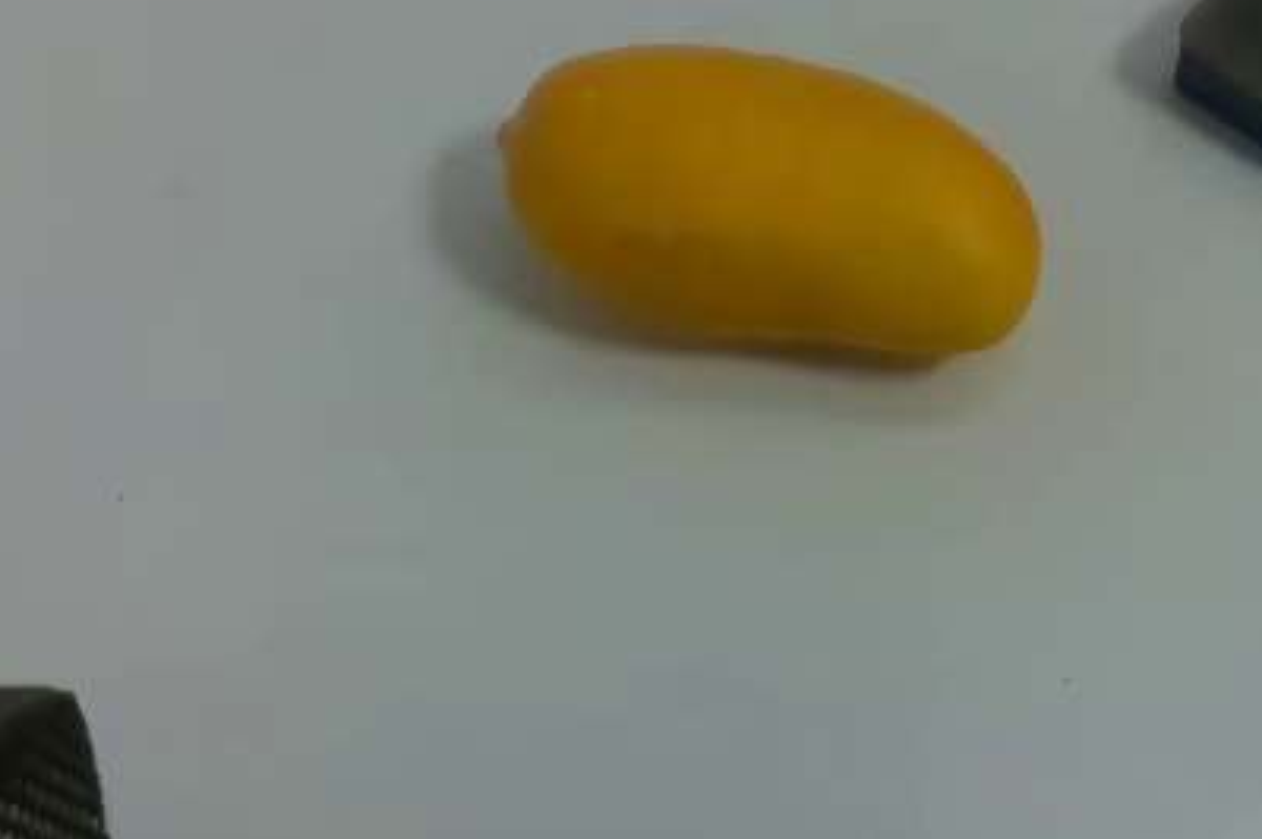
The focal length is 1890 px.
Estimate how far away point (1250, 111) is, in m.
0.345
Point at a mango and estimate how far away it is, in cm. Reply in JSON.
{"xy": [771, 203], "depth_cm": 29.2}
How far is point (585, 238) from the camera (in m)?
0.301
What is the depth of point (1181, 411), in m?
0.322
